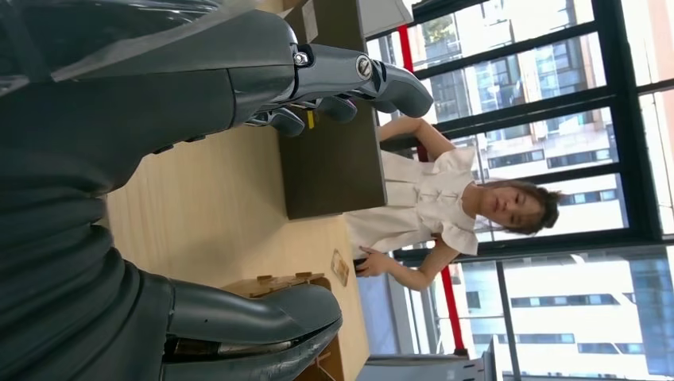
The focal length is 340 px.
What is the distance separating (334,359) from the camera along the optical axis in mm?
380
